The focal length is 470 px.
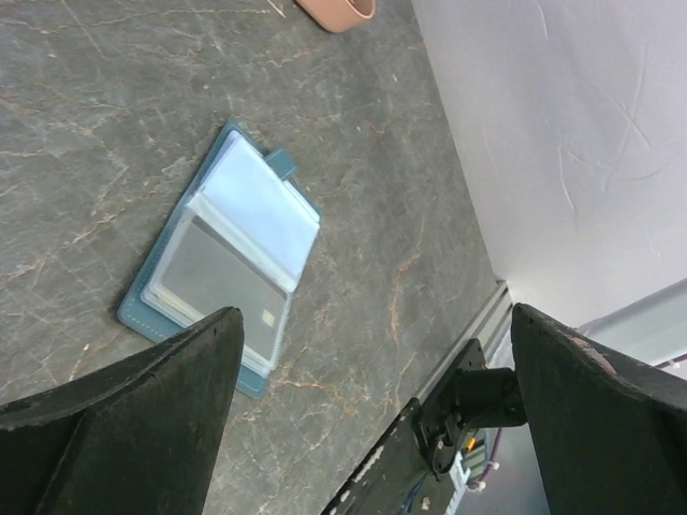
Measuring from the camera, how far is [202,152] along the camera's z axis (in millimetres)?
305

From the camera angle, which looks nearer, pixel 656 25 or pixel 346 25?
pixel 346 25

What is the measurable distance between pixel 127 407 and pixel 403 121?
0.532 meters

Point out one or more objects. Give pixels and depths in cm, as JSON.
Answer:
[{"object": "card holder", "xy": [224, 252], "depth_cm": 28.8}]

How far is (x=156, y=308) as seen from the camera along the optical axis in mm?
246

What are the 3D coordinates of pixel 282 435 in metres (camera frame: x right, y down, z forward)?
(-0.039, 0.116, 0.307)

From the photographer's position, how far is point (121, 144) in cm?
26.2

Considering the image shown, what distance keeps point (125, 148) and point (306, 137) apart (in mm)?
167

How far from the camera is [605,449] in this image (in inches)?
3.23

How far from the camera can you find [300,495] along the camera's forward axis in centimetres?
30.9

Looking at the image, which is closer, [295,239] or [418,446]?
[295,239]

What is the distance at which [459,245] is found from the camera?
63.4 cm

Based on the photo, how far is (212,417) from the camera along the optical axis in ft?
0.404

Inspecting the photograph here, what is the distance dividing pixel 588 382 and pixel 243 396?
237 millimetres

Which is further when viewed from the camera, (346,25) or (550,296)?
(550,296)

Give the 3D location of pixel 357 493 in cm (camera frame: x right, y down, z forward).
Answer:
(1.2, 18.1, 35.4)

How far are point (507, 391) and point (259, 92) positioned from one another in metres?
0.364

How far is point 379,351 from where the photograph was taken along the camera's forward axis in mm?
419
